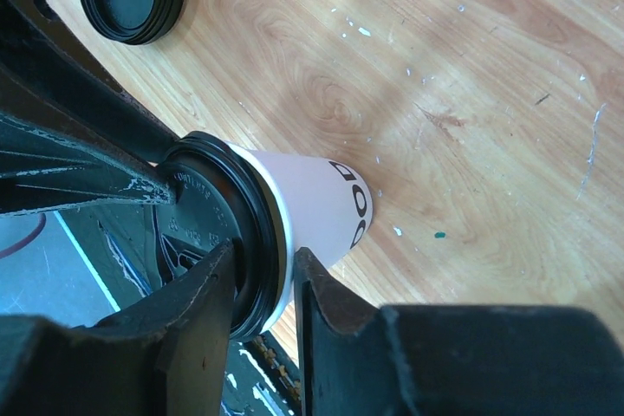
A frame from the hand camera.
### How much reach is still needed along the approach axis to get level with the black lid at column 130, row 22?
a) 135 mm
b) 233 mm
b

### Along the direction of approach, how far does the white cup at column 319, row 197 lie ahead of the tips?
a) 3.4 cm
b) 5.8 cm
a

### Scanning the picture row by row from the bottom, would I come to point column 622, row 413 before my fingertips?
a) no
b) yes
b

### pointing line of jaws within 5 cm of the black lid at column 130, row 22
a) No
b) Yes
a

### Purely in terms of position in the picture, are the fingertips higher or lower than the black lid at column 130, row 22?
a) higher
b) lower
b

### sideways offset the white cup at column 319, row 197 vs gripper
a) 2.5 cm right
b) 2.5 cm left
a

